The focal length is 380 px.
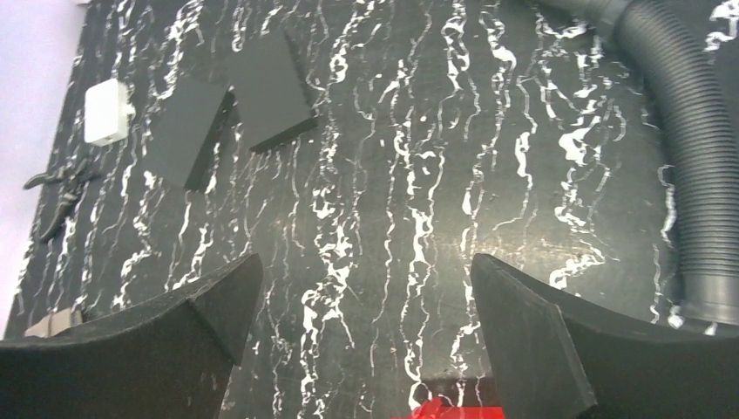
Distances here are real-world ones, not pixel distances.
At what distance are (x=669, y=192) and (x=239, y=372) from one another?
53.8 centimetres

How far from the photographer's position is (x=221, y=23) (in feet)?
2.010

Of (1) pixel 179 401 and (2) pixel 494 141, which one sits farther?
(2) pixel 494 141

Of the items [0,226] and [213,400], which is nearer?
[213,400]

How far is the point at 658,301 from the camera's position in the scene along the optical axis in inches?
14.32

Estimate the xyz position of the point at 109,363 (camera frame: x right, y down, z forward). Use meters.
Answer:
(-0.044, 0.025, 0.063)

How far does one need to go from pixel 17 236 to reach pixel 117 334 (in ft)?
2.786

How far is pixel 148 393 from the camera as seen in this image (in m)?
0.074

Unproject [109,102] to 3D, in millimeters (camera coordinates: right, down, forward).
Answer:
(-442, -188, 634)

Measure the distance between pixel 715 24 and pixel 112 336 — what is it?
562 mm

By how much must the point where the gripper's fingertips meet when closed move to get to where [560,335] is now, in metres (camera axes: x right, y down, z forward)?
(0.043, 0.007, -0.069)

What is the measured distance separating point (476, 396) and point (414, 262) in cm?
15.7

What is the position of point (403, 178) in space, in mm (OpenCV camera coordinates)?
(42, -43, 467)

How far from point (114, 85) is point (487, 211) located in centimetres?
64.3

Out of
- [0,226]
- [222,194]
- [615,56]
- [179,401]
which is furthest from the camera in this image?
[0,226]

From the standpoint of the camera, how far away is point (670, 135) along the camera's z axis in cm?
36.4

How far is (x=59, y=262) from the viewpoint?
63.3cm

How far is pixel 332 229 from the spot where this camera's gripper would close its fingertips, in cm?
34.0

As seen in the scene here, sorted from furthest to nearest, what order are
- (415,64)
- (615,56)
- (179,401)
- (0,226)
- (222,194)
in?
(0,226)
(222,194)
(415,64)
(615,56)
(179,401)

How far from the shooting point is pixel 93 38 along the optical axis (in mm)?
711

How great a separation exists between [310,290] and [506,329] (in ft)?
1.282

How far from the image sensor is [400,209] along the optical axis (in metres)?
0.462

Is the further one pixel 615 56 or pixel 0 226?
pixel 0 226

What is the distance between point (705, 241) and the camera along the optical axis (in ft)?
1.081

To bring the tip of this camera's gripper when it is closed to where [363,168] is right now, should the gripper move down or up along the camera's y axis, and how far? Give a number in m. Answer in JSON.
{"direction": "up", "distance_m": 0.077}

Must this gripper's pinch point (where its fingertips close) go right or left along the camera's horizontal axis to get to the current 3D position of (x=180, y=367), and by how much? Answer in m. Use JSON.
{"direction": "left", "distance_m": 0.041}

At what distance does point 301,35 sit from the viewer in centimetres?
55.6
